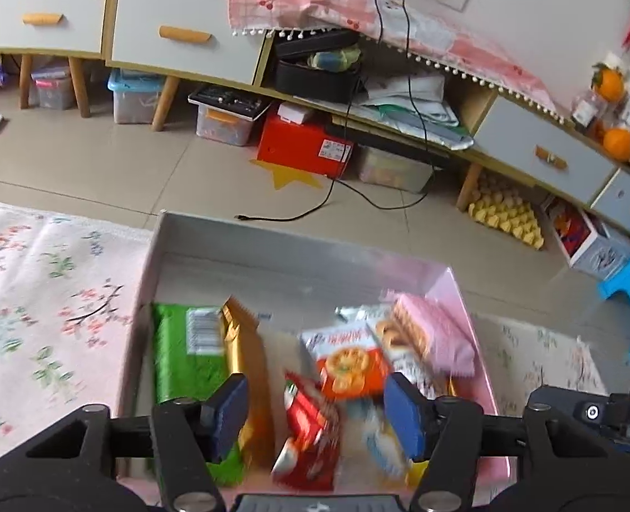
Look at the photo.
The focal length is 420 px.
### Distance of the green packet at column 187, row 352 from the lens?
21.7 centimetres

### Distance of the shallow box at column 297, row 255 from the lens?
32.9 centimetres

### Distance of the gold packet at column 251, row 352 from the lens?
23.3 centimetres

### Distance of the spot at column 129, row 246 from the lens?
30.8 centimetres

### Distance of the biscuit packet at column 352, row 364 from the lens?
25.5 centimetres

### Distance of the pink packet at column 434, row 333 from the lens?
28.9 centimetres

